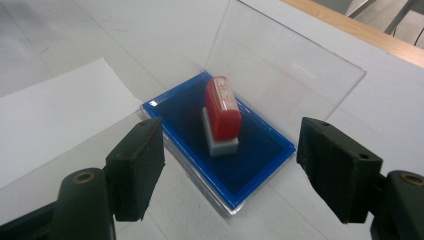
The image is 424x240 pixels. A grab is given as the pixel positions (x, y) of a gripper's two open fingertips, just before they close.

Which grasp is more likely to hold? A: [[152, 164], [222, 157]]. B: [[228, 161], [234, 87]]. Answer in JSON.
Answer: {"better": "B", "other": "misses"}

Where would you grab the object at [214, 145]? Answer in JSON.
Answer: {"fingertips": [[196, 122], [243, 116]]}

